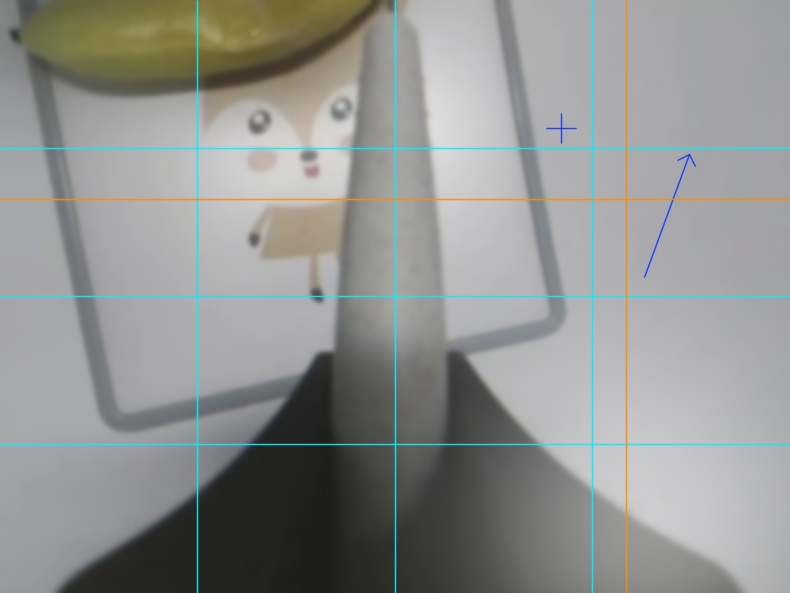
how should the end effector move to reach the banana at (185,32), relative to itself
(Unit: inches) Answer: 3.2 inches to the left, 2.3 inches up and 6.7 inches forward in the hand's frame.
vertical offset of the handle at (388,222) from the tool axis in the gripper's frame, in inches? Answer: Move 1.6 inches up.
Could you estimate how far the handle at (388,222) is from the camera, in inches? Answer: About 3.7 inches.
